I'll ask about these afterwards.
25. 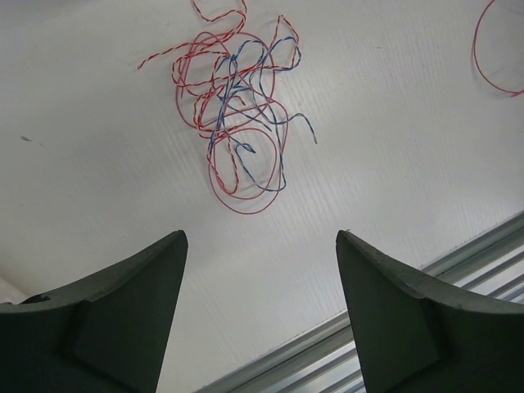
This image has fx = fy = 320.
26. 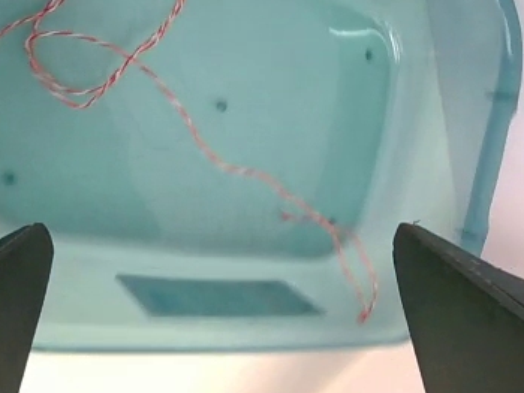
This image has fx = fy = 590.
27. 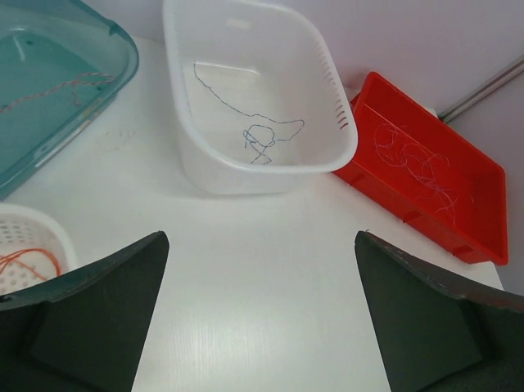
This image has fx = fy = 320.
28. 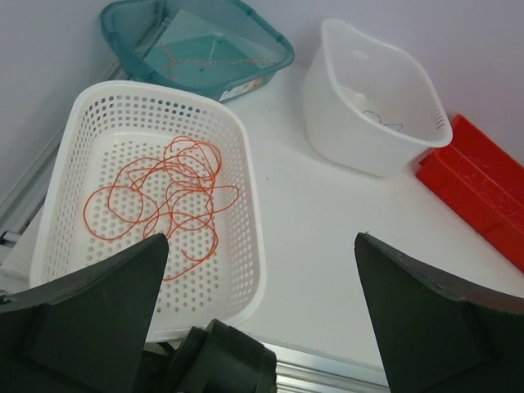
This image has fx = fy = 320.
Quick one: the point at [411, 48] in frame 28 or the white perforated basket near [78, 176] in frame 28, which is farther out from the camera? The point at [411, 48] in frame 28
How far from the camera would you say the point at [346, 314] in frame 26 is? 371 millimeters
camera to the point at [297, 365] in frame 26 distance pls 454 millimeters
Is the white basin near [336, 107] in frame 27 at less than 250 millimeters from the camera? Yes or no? No
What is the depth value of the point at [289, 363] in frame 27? 478 millimeters
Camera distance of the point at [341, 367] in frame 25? 350 millimeters
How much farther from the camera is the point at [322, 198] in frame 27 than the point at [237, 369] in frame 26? 204 millimeters
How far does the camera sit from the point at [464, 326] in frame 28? 66 millimeters
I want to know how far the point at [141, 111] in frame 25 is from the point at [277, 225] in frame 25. 149 millimeters
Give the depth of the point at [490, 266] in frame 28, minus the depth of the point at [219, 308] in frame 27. 207 millimeters
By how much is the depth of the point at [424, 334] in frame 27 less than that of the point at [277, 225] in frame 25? 212 millimeters
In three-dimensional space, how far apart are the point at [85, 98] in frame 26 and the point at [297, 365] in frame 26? 261 millimeters
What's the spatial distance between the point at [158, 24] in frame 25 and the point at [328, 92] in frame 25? 145 millimeters
